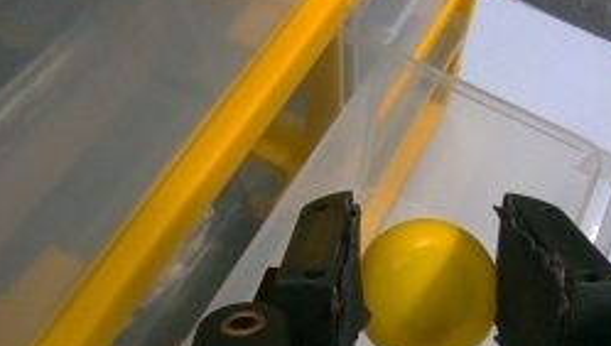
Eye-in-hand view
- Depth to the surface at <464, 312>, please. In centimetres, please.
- ~8.5 cm.
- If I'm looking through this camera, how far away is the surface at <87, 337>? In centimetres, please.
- ~10.6 cm.
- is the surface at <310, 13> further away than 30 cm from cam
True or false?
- False.
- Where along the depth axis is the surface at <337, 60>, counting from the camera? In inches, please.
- ~6.6 in.
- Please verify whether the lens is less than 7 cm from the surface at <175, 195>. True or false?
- False.
